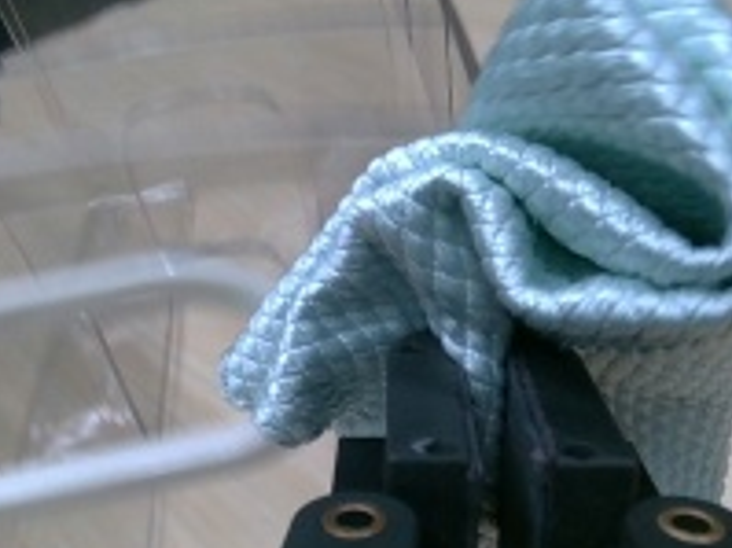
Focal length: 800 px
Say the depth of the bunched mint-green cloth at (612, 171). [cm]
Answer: 8.7 cm
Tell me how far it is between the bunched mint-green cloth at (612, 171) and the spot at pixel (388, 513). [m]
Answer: 0.044 m
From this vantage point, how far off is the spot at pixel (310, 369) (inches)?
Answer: 3.9 in
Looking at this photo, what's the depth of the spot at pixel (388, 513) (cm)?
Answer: 6.9 cm
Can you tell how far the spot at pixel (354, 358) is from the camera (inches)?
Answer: 3.9 in
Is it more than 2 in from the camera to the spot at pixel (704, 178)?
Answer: Yes
